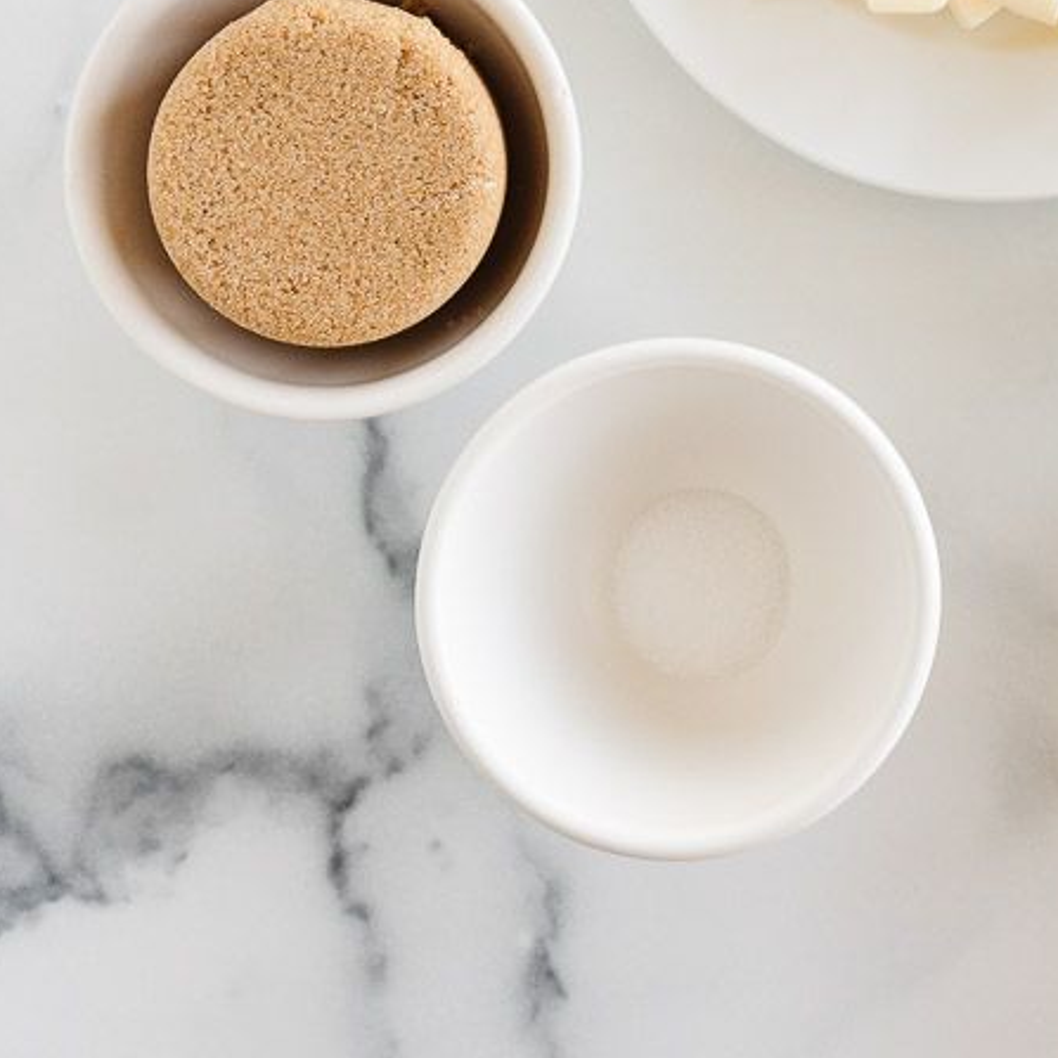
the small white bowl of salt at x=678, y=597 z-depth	0.625 metres
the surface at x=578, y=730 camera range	0.603 metres
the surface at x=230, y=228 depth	0.567 metres
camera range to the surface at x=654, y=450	0.620 metres
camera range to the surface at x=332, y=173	0.566 metres
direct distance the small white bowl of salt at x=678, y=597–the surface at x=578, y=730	0.037 metres
